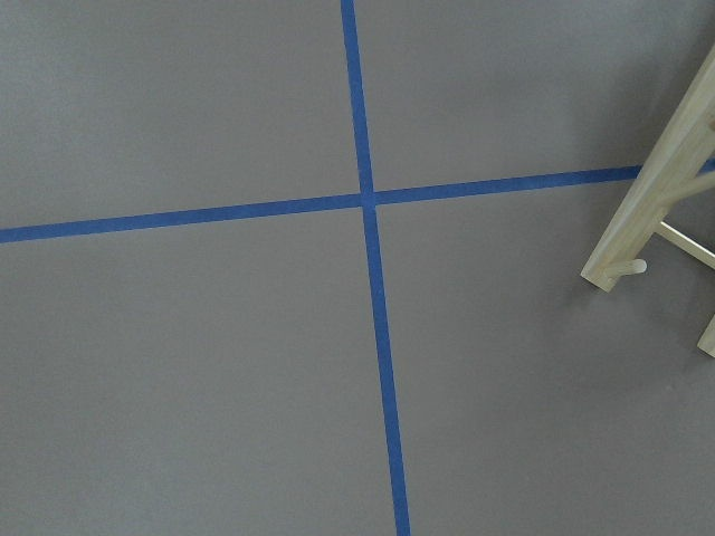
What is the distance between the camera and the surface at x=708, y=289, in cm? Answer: 38.7 cm
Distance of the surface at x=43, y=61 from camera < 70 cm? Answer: yes
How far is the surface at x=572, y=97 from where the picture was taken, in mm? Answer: 392 mm
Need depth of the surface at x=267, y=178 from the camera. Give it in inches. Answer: 15.2 in
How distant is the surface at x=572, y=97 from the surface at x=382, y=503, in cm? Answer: 33.3 cm
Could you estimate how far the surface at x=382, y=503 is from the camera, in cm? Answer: 37.7 cm
